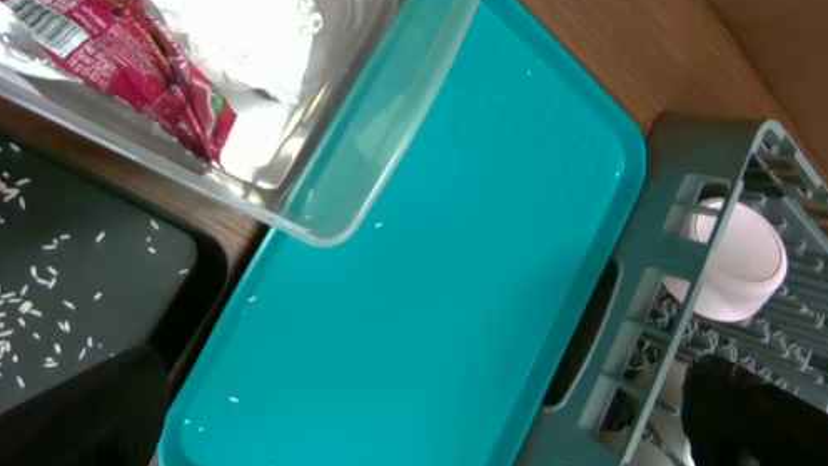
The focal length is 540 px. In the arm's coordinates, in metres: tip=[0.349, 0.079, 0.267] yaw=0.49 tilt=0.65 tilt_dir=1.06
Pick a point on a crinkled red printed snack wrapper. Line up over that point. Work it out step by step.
Crinkled red printed snack wrapper: pixel (89, 17)
Going straight down, the gripper lands at: (182, 190)
Error right in the picture ≈ -0.044 m
Error up in the picture ≈ 0.089 m
Picture right, in the arm's axes = (cos(yaw), sin(yaw)) = (cos(0.49), sin(0.49)) = (0.882, 0.471)
Picture up, in the arm's axes = (-sin(yaw), cos(yaw)) = (-0.471, 0.882)
Move = error right · picture right + error up · picture up = -0.044 · (0.882, 0.471) + 0.089 · (-0.471, 0.882) = (-0.081, 0.058) m
Goal = tip + move = (0.349, 0.079) + (-0.081, 0.058) = (0.268, 0.137) m
Length of the move = √((-0.081)² + 0.058²) = 0.100 m
Lined up before moving (within 0.02 m)? 0.100 ≥ 0.02, so no
